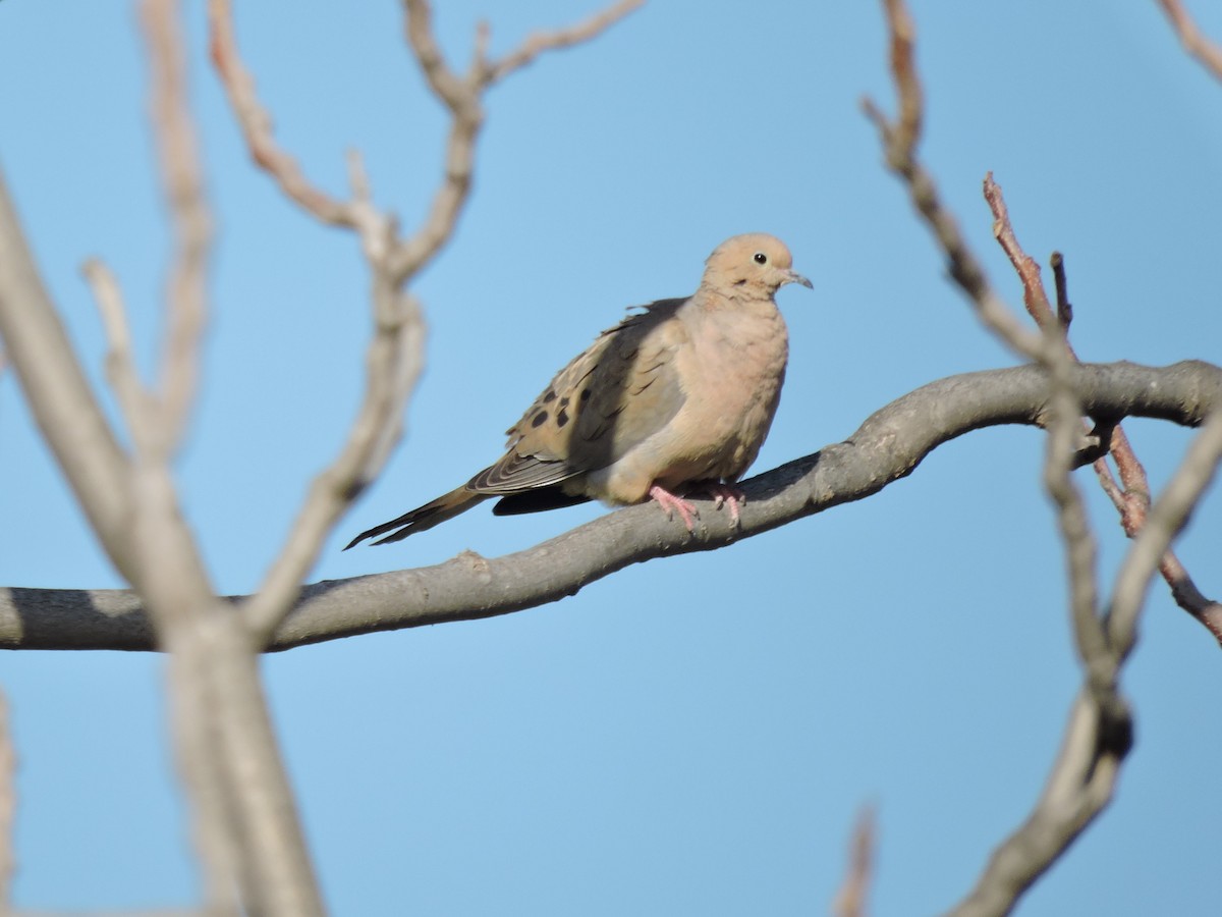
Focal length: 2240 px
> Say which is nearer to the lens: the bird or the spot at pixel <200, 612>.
The spot at pixel <200, 612> is in front.
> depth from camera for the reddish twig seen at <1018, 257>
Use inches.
I'd say 43.5 inches.
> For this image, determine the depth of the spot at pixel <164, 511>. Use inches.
Maybe 24.9 inches.
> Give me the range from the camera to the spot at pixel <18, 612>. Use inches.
The spot at pixel <18, 612> sits about 37.0 inches away.
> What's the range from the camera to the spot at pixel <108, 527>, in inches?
The camera is 25.6 inches from the spot at pixel <108, 527>.
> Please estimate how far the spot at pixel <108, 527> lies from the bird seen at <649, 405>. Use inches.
approx 23.8 inches
